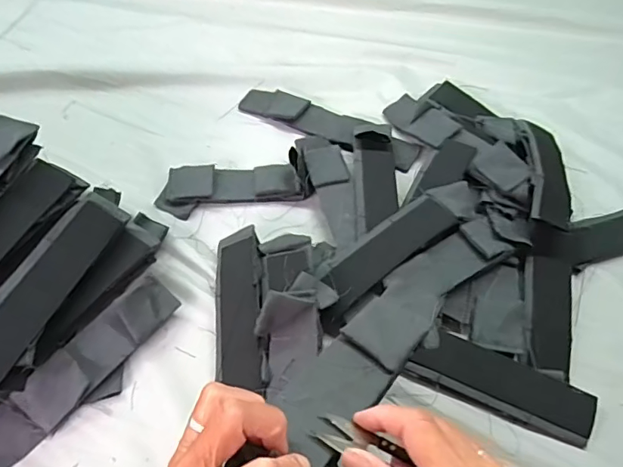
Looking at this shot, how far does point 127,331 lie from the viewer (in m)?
0.437

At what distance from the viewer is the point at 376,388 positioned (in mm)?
301

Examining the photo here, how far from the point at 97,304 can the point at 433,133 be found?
0.406m

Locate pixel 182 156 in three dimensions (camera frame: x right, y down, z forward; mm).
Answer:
(-157, -94, 594)

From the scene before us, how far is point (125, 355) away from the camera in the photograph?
43.7cm

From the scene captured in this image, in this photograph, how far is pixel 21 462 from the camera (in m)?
0.400

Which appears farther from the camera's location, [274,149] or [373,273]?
[274,149]

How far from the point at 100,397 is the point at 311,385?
0.228 m

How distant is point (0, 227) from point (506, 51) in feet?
2.319

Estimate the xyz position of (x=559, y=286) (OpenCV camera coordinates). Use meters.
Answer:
(0.246, 0.052, 0.484)

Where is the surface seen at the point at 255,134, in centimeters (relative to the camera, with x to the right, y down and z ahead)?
(-6.9, -12.4, 60.6)

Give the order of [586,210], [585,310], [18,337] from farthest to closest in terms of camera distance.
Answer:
1. [586,210]
2. [585,310]
3. [18,337]

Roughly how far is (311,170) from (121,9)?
1.480 ft

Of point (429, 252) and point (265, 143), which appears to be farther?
point (265, 143)

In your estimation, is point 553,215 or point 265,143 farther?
point 265,143

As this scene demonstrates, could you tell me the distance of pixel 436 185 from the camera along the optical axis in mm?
528

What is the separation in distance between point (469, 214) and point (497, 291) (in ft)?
0.270

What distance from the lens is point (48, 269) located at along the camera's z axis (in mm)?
421

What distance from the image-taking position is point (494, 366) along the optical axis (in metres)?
0.446

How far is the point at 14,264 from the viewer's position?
413 mm

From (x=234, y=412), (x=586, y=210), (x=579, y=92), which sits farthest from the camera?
(x=579, y=92)

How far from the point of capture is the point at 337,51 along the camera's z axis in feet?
2.385

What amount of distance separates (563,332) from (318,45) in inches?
20.42
